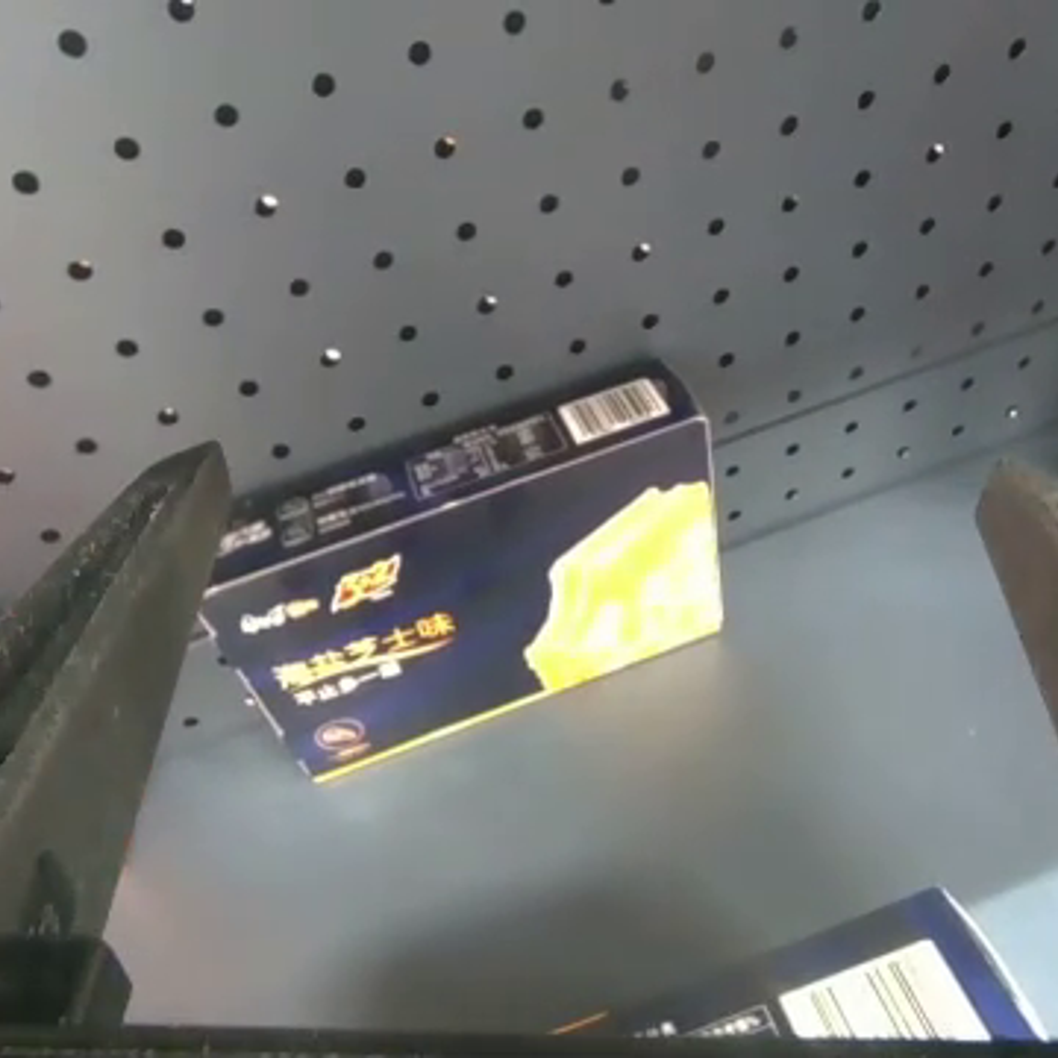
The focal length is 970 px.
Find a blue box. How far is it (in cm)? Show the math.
Location: (480, 568)
Edge pixels: (228, 658), (709, 494)
Size in pixels = √((709 - 228)² + (658 - 494)²) = 508 px
Actual size ≈ 16.7 cm
Depth = focal length · actual size / size in pixels = 970 · 16.7 / 508 = 31.9 cm
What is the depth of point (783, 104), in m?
0.301
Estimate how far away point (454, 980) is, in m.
0.313
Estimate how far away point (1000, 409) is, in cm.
40.9
